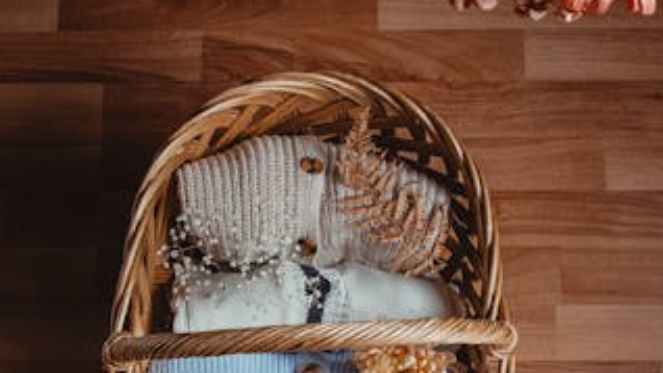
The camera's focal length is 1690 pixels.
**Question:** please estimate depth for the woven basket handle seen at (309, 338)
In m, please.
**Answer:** The depth of the woven basket handle seen at (309, 338) is 1.051m.

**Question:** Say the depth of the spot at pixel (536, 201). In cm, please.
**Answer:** Along the camera's viewing axis, the spot at pixel (536, 201) is 144.4cm out.

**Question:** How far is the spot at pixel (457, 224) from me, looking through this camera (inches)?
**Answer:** The depth of the spot at pixel (457, 224) is 48.6in.

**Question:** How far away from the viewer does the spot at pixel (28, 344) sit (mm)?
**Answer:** The camera is separated from the spot at pixel (28, 344) by 1424mm.

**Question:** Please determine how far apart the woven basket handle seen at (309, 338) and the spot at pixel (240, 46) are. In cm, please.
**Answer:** Straight-line distance, the woven basket handle seen at (309, 338) to the spot at pixel (240, 46): 46.6cm.

